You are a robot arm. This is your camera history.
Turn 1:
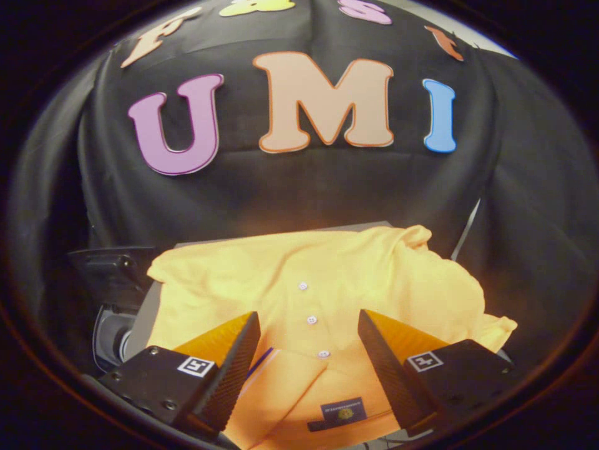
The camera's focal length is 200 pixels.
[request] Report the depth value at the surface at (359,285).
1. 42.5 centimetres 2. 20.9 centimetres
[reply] 2. 20.9 centimetres
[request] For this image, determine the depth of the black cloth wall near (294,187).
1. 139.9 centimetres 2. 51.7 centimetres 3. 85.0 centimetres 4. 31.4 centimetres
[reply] 2. 51.7 centimetres
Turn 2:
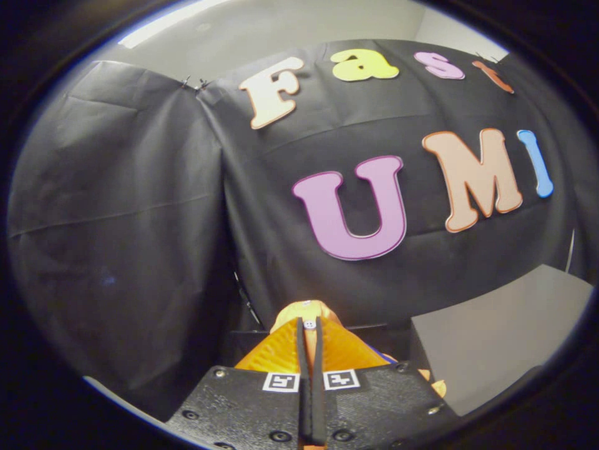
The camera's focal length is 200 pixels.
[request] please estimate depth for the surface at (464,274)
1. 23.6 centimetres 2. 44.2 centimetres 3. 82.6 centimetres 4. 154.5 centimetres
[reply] 2. 44.2 centimetres
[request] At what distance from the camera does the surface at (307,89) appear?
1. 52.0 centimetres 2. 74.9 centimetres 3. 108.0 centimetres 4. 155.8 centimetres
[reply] 1. 52.0 centimetres
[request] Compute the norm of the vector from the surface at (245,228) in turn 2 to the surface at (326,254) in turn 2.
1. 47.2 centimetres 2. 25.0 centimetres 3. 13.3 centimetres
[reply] 2. 25.0 centimetres
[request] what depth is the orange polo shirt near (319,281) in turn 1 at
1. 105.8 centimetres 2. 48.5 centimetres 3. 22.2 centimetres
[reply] 3. 22.2 centimetres
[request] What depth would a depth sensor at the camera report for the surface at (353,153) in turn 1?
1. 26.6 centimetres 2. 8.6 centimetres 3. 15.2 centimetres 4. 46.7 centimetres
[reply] 4. 46.7 centimetres
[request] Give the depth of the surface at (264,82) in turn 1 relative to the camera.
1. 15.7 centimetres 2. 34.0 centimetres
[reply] 2. 34.0 centimetres
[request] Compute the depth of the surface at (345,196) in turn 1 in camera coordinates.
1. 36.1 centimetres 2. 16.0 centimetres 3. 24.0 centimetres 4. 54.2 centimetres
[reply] 4. 54.2 centimetres
